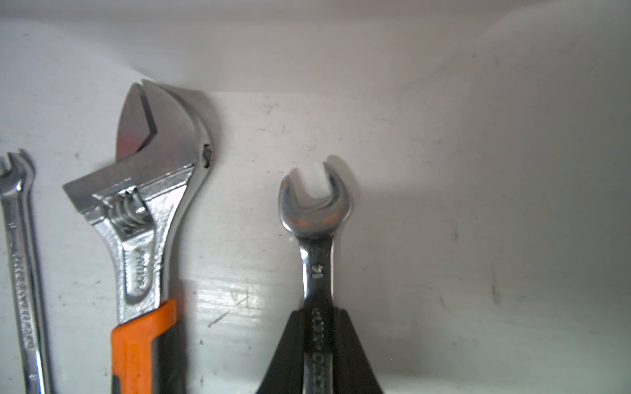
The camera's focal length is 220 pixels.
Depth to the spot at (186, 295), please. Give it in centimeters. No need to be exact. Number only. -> 9
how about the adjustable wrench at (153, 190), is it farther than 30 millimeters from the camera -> yes
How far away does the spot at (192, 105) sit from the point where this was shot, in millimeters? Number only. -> 86
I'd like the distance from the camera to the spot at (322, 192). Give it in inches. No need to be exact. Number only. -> 3
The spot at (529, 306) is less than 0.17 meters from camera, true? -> yes
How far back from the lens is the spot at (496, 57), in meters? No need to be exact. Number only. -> 0.08
